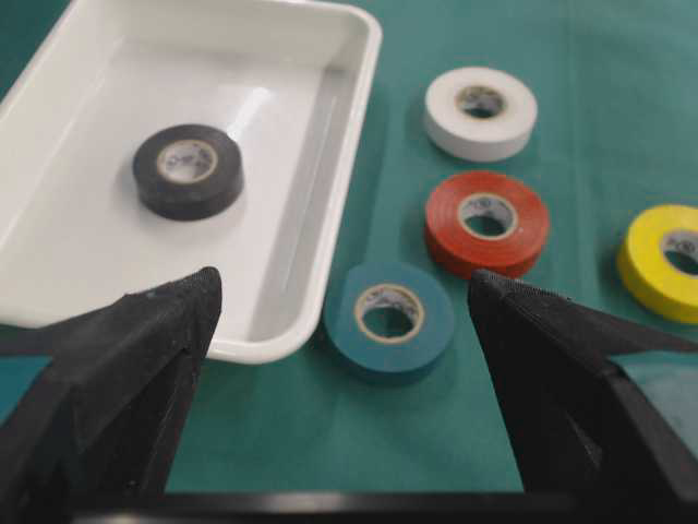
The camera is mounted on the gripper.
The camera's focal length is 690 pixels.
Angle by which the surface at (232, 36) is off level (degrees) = 72
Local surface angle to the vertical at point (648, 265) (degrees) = 88
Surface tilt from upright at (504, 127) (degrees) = 86
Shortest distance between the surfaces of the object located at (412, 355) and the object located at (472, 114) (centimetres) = 11
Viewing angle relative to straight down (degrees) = 36
